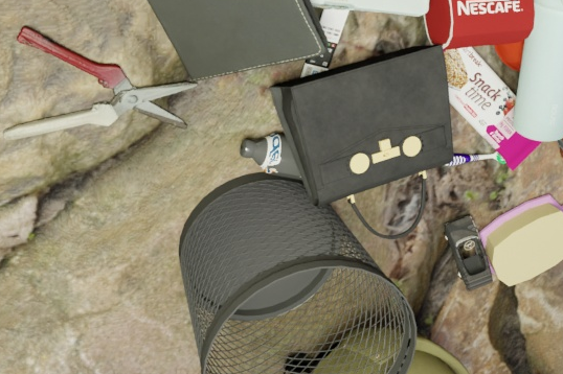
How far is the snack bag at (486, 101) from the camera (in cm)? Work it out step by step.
Edges: (444, 51), (532, 151)
True size ≈ 15.8 cm
Size in pixels = sqrt((532 - 444)^2 + (151 - 51)^2) = 133 px
Focal length ≈ 960 px
Depth = focal length * true size / size in pixels = 960 * 15.8 / 133 = 114.0 cm
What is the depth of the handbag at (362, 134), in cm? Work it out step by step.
Edges: (285, 142), (448, 96)
True size ≈ 18.3 cm
Size in pixels = sqrt((448 - 285)^2 + (142 - 96)^2) = 169 px
Depth = focal length * true size / size in pixels = 960 * 18.3 / 169 = 104.0 cm
